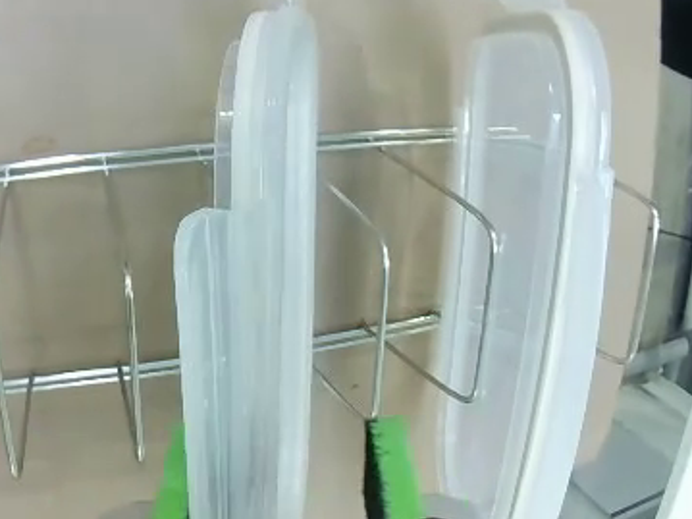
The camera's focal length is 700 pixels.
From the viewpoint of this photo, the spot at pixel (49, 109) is 23.5 cm away.
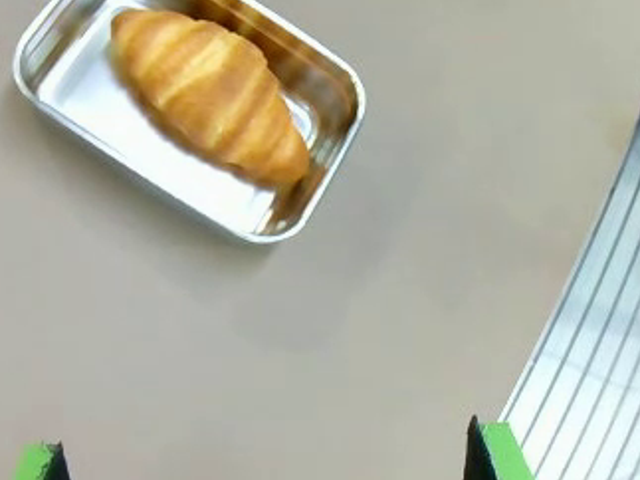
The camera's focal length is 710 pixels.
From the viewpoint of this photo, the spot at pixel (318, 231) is 45.9 cm away.
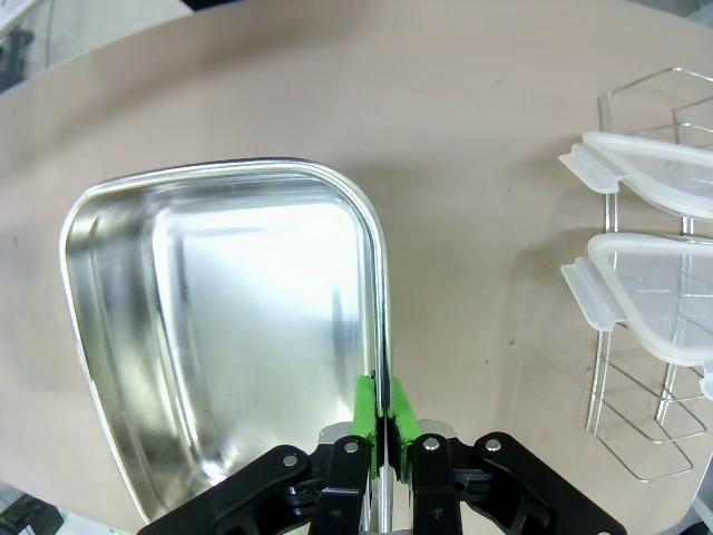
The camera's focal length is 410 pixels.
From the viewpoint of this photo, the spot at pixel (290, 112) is 30.0 cm away.
